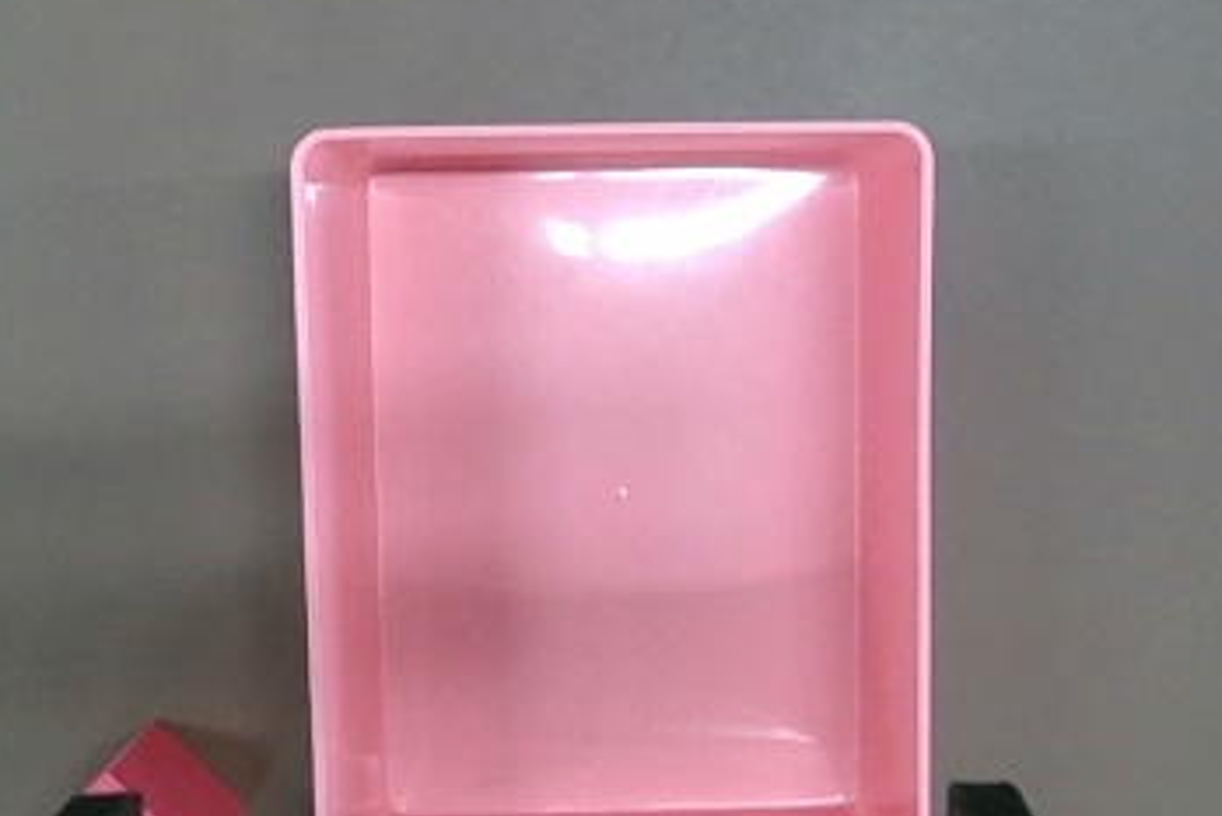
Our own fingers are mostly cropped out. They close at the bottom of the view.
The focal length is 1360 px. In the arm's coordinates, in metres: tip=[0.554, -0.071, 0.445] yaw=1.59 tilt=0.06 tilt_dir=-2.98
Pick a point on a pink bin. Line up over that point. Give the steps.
Pink bin: pixel (611, 362)
Spot straight below the gripper: (613, 390)
Error right in the image ≈ -0.001 m
Error up in the image ≈ 0.013 m
Image right, in the arm's axes = (cos(yaw), sin(yaw)) = (cos(1.59), sin(1.59)) = (-0.019, 1.000)
Image up, in the arm's axes = (-sin(yaw), cos(yaw)) = (-1.000, -0.019)
Move = error right × image right + error up × image up = -0.001 × (-0.019, 1.000) + 0.013 × (-1.000, -0.019) = (-0.013, -0.001) m
Goal = tip + move = (0.554, -0.071) + (-0.013, -0.001) = (0.541, -0.072) m
Distance to move = √((-0.013)² + (-0.001)²) = 0.013 m
Already lined up (within 0.02 m)? 0.013 < 0.02, so yes
